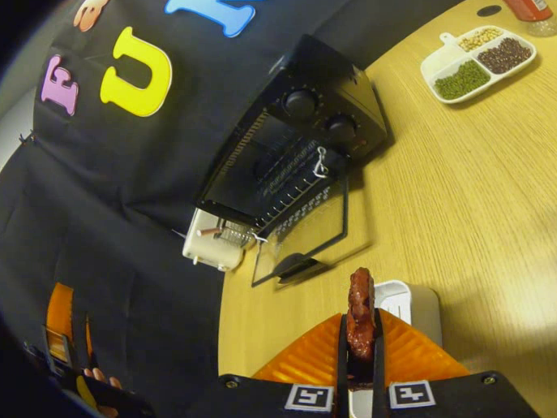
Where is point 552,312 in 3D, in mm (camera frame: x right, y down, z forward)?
(164, 80, 81)

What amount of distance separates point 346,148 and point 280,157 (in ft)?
0.746

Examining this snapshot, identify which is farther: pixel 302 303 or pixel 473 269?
pixel 302 303

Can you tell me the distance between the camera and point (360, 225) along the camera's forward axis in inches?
11.97

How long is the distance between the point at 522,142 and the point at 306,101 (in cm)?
22.1

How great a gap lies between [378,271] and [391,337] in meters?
0.159

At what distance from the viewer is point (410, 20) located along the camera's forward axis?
36.4 cm

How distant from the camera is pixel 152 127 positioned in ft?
2.562

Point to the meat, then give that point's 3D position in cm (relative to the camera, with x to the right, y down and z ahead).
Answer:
(361, 314), at (3.4, 5.5, 10.5)

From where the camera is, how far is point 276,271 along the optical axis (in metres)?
0.381

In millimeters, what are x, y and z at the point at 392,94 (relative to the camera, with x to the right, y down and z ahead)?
(169, -211, 349)

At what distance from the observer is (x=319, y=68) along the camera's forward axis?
283 mm

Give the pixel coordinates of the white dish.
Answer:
[402, 298]

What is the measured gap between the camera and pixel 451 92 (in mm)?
224

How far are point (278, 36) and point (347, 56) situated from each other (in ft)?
0.573

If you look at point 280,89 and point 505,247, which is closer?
point 505,247

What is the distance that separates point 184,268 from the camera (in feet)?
4.074

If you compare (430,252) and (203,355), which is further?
(203,355)

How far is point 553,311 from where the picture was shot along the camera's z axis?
0.265 ft
